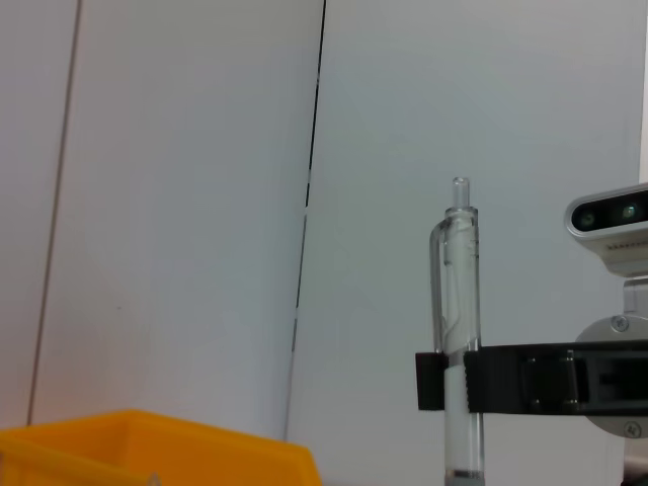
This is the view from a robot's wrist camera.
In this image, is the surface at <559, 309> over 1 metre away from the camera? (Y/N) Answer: N
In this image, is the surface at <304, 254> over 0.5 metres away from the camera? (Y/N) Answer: Y
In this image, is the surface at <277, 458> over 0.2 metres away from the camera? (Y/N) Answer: Y
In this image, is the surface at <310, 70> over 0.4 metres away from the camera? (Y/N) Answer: Y
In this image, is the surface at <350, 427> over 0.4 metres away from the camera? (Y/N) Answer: Y
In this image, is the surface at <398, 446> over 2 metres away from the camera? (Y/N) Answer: N
